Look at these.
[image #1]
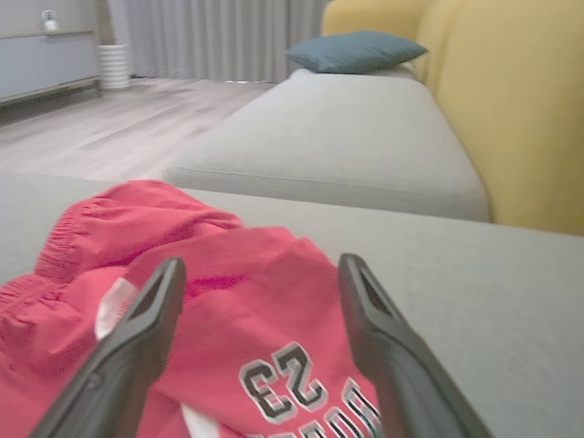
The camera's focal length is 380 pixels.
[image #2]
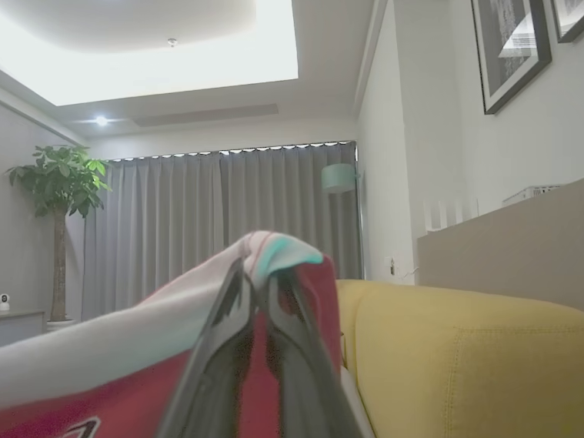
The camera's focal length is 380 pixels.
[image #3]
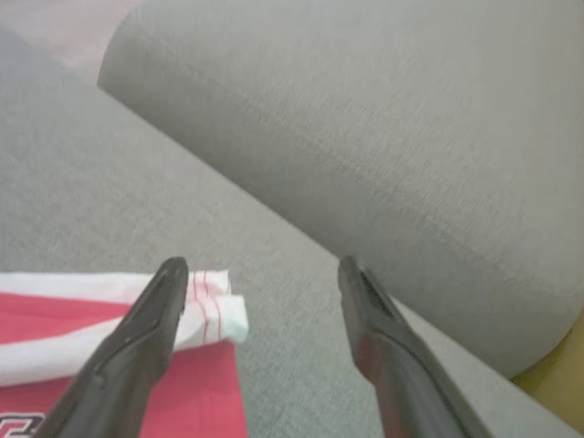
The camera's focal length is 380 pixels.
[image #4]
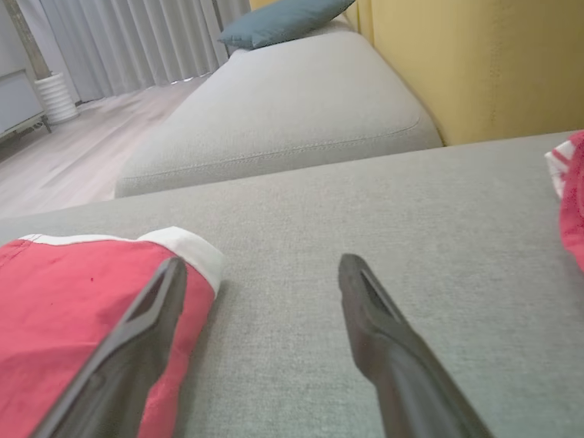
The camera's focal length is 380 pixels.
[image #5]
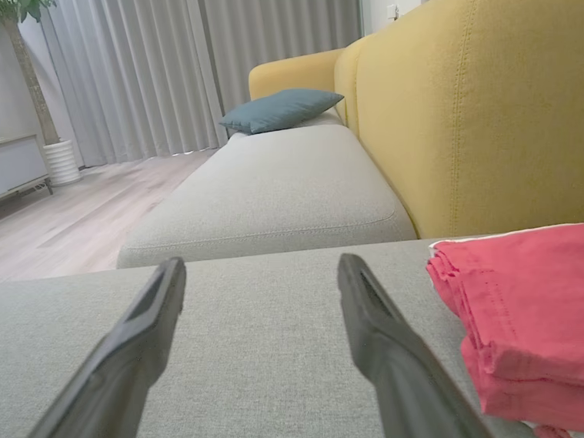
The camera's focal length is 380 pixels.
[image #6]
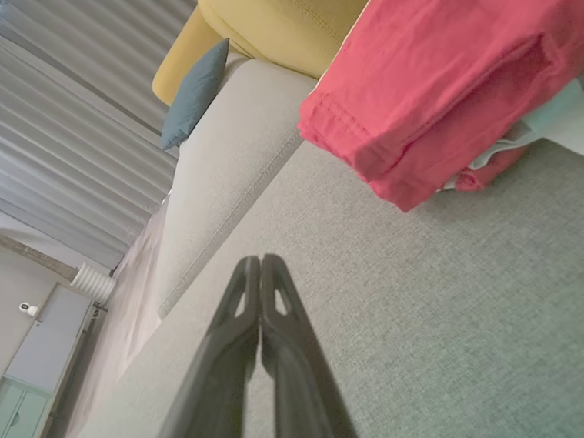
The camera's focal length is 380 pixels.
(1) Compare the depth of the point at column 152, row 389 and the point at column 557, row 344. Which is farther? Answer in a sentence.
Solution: My answer is the point at column 152, row 389.
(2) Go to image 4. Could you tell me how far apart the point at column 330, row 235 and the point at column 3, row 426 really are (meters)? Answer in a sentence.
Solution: It's about 0.213 meters.
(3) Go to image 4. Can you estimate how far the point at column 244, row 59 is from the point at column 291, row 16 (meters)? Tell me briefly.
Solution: About 0.388 meters.
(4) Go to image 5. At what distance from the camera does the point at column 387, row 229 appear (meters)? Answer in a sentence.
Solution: The point at column 387, row 229 sits about 0.654 meters away.
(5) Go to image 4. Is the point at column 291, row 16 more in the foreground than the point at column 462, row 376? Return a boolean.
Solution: False
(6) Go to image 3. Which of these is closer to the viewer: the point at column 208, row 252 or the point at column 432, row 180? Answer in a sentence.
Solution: That's the point at column 208, row 252.
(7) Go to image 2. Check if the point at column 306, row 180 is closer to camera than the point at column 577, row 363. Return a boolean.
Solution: False
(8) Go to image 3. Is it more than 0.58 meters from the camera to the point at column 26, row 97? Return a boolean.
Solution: False
